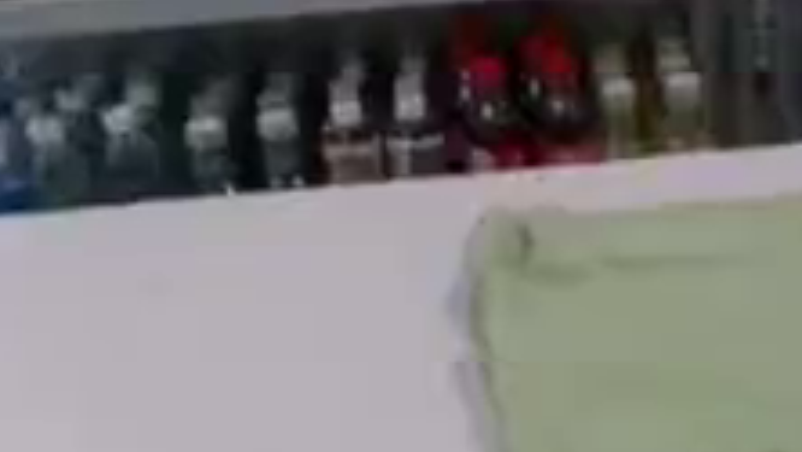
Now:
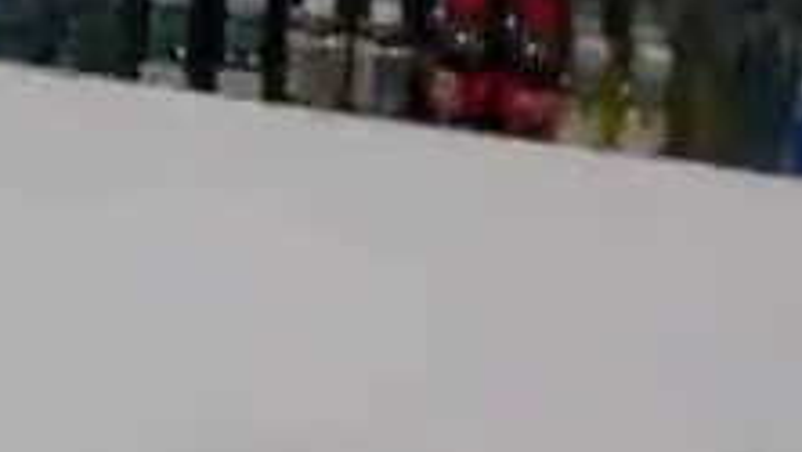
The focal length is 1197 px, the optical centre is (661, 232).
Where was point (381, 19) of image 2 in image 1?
[407, 114]
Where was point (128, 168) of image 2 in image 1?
[81, 295]
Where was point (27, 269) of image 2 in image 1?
out of view
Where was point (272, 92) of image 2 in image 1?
hidden
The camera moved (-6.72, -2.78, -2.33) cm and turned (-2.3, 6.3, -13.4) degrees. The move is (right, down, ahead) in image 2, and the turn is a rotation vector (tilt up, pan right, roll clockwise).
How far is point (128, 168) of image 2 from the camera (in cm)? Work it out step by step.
Same point in image 1: (81, 295)
Lens distortion: small
Corrected for the turn = (81, 295) rotated by (2.3, -6.3, 13.4) degrees = (-84, 89)
Shift in x = -84 − 128 = -212 px
Pixels from centre = -84 − 661 = -745 px
Depth = (focal length × move right − pixels from centre × move ahead) / shift = (1197 × (-6.72) − (-745) × (-2.33)) / (-212) = (-8043.84 − 1735.85) / (-212) = -9779.69 / (-212) = 46.1 cm
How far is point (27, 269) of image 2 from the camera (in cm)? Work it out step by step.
Same point in image 1: out of view, so can't triangulate
Depth by eye ≈ 39.3 cm
